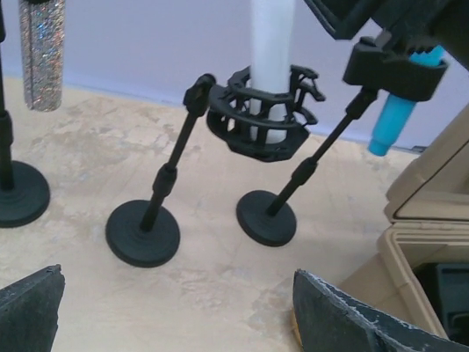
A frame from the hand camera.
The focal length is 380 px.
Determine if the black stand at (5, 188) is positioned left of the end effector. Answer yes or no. Yes.
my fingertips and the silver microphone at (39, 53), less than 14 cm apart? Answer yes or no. No.
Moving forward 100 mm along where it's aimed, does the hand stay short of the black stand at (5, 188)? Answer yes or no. Yes.
